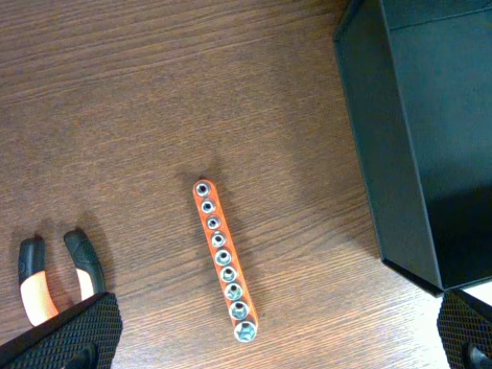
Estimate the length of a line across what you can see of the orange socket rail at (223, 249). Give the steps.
True span ≈ 12.0 cm
Opposite edges: (202, 179), (250, 340)
Apparent span = √((250 − 202)² + (340 − 179)²) = 168 px
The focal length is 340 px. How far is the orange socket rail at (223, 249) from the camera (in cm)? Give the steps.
Distance from the camera = focal length × true span / apparent span = 340 × 12.0 / 168 = 24.3 cm
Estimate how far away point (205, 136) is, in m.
0.257
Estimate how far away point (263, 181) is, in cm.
26.2
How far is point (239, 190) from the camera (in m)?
0.260
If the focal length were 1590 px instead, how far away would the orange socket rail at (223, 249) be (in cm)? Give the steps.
Distance from the camera = focal length × true span / apparent span = 1590 × 12.0 / 168 = 113.6 cm
